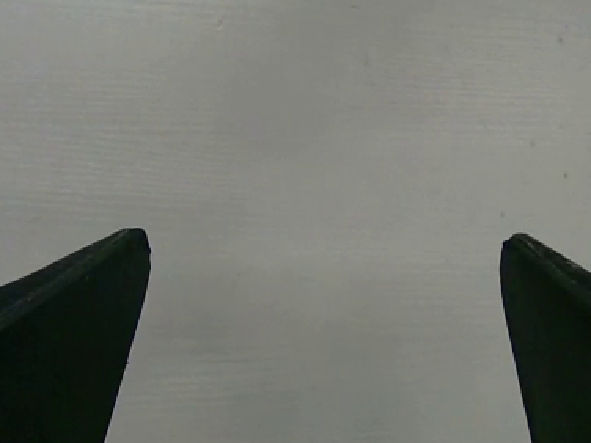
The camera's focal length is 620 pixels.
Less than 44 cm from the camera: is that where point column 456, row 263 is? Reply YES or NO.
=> YES.
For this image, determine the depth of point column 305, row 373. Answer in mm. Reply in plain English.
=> In camera coordinates, point column 305, row 373 has a depth of 298 mm.
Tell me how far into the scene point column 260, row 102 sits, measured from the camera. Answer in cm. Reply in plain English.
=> The z-distance from the camera to point column 260, row 102 is 27.4 cm.
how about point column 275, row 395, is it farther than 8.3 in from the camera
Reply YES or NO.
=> YES.
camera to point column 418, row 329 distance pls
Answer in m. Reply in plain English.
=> Seen from the camera, point column 418, row 329 lies at a depth of 0.304 m.
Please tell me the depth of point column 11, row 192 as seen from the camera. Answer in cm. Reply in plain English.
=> Point column 11, row 192 appears at a camera distance of 26.5 cm.
